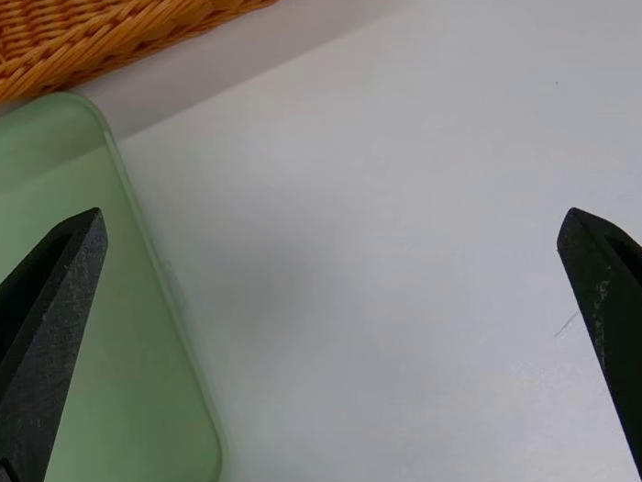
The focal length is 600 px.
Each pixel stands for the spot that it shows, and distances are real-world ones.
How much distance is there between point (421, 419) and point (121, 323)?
0.183 m

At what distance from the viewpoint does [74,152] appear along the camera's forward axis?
36.9 centimetres

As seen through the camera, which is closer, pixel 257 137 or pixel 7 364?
pixel 7 364

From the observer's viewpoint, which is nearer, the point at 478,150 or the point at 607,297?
the point at 607,297

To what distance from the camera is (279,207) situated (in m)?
0.353

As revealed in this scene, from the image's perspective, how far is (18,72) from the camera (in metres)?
0.287

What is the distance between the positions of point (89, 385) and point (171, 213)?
4.51 inches

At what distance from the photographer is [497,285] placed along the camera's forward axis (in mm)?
333

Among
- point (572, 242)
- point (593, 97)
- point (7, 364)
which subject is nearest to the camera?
point (7, 364)

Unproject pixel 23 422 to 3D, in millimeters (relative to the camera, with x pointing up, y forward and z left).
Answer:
(-25, 77, 40)

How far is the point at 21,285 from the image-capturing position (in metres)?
0.090

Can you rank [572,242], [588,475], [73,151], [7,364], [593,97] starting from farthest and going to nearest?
[73,151]
[593,97]
[588,475]
[572,242]
[7,364]

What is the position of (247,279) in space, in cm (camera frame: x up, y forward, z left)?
(-2.3, 34.8, 4.4)

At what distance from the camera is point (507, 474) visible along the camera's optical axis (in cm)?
31.7

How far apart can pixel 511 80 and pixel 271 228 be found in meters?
0.162

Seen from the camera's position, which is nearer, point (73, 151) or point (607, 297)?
point (607, 297)

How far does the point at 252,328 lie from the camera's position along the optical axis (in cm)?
34.3

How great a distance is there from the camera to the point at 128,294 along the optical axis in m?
0.352

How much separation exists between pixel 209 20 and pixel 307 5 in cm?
6.2

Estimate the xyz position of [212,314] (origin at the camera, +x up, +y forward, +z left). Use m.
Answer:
(-0.043, 0.347, 0.065)

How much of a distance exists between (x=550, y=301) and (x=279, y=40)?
0.220 metres

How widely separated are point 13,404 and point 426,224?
28.8cm

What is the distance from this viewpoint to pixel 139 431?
0.339 m
